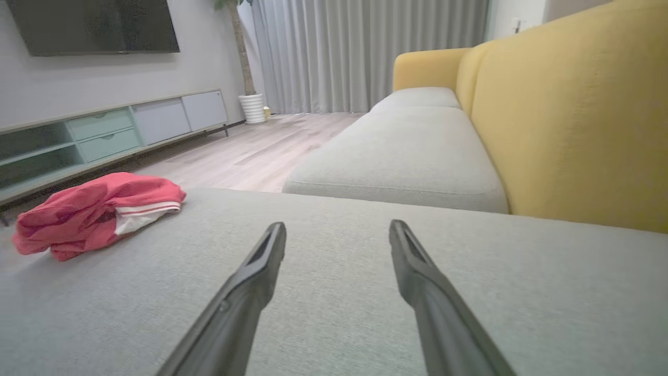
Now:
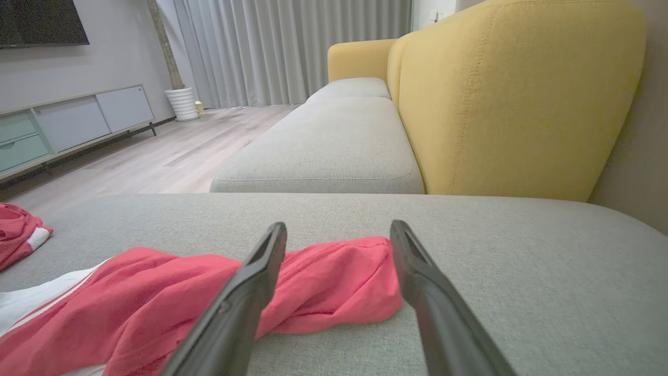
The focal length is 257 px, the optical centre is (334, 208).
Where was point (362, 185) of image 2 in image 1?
[439, 198]
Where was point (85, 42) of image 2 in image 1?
[177, 50]
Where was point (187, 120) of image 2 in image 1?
[255, 124]
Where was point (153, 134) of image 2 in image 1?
[226, 135]
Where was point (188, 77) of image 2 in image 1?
[260, 84]
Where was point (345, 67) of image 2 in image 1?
[412, 76]
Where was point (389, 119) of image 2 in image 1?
[464, 130]
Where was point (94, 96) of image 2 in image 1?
[180, 98]
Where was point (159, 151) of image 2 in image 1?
[230, 151]
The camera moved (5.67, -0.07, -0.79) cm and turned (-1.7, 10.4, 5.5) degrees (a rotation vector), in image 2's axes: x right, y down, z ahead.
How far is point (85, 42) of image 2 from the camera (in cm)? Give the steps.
In image 1: (177, 50)
Lens distortion: too large to triangulate
Depth by eye ≈ 215.8 cm
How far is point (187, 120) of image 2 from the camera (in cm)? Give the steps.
In image 1: (255, 124)
Lens distortion: small
With the camera's turn undone = (255, 124) rotated by (1.7, -10.4, -5.5) degrees = (190, 119)
Shift in x = 190 − 187 = 3 px, too small to triangulate
Depth by eye ≈ 324.5 cm
